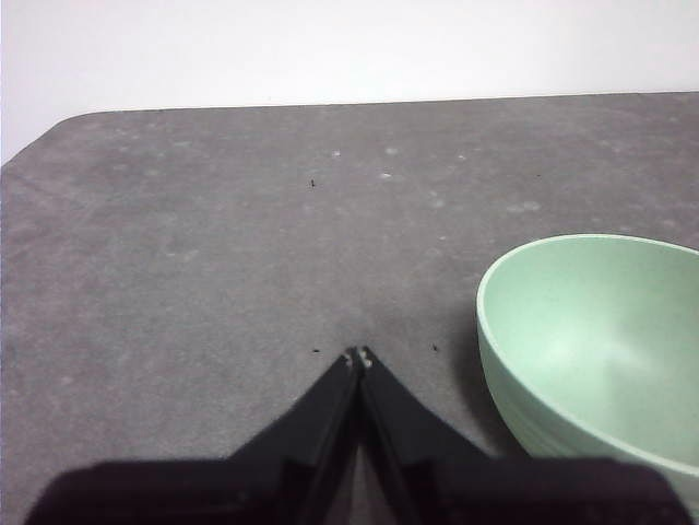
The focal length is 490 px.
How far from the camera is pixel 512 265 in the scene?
25.7 centimetres

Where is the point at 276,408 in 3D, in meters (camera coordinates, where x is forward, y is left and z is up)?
(0.268, 0.044, -0.078)

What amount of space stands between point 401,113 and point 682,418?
1.853ft

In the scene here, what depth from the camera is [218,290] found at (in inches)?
14.15

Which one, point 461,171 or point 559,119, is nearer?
point 461,171

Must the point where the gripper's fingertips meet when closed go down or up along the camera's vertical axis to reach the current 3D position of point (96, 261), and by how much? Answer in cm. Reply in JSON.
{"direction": "up", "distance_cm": 2.8}

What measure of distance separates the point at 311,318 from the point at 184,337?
82 millimetres

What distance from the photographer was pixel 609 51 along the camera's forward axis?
764 mm

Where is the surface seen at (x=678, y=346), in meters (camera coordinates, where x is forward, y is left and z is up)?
(0.263, -0.169, -0.044)

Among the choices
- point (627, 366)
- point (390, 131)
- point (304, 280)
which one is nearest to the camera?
point (627, 366)

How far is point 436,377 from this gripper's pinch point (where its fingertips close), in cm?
16.5

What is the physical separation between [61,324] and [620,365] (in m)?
0.345

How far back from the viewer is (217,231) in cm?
43.3

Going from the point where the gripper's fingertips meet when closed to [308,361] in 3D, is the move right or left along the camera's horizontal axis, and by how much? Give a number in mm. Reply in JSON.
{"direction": "left", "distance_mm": 30}

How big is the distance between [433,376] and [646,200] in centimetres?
32.1

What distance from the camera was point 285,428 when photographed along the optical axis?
0.088 metres

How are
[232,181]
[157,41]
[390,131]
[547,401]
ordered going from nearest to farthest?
[547,401]
[232,181]
[390,131]
[157,41]

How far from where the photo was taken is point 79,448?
0.249 meters

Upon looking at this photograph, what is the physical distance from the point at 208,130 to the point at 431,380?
509 mm

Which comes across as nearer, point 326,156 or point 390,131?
point 326,156

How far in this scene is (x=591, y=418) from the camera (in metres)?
0.251

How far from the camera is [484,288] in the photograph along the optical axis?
231 millimetres

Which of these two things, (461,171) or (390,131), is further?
(390,131)

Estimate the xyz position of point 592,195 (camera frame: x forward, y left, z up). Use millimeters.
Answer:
(486, -228, 66)

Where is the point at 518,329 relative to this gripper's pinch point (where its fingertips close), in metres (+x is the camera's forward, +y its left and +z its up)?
(0.131, -0.085, -0.008)

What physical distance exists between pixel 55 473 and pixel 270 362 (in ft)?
0.384

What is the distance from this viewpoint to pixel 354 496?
226 mm
